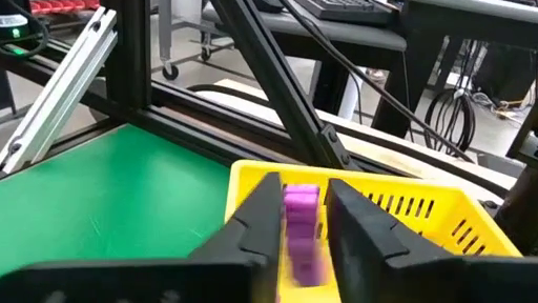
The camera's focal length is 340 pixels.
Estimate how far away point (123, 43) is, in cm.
29.6
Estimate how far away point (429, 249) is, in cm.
6.5
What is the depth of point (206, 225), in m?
0.24
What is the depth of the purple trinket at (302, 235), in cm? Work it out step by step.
Real span ≈ 3.3 cm
Endpoints: (300, 184), (305, 285)
Span in the image = √((305 − 300)² + (285 − 184)²) = 101 px
Depth = focal length × real span / span in the image = 340 × 3.3 / 101 = 11.1 cm
